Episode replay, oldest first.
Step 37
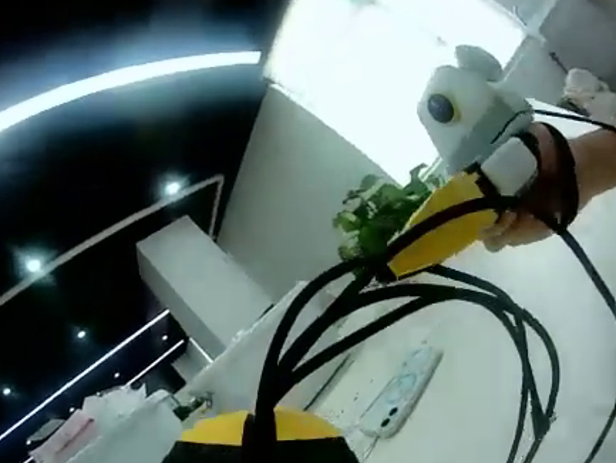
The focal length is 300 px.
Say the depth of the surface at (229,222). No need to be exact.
4.3 meters
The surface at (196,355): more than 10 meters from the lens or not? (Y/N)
N
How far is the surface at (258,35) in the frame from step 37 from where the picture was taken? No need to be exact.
2.5 meters
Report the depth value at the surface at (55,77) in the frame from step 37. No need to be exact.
1.3 meters
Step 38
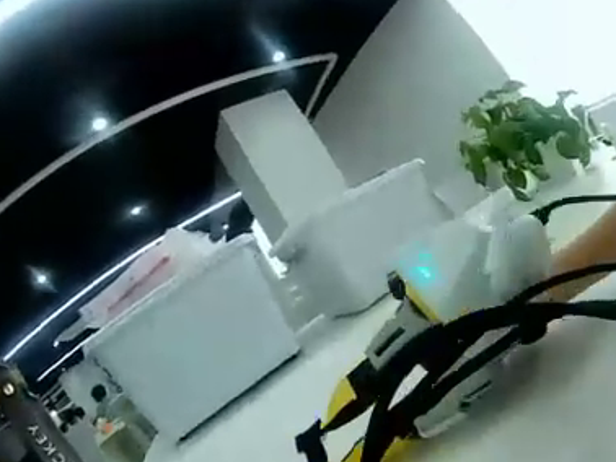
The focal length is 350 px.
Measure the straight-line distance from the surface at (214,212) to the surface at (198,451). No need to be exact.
5.1 meters
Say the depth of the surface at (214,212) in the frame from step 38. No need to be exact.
5.4 meters
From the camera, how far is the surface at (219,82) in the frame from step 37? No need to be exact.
2.6 meters
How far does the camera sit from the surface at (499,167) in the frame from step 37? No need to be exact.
0.1 meters
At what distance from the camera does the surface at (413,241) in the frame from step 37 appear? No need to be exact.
0.1 meters
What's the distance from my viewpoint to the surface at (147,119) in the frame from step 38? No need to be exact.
3.0 meters
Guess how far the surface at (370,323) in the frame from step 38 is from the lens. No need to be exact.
0.6 meters
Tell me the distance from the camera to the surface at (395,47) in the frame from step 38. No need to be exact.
3.0 meters
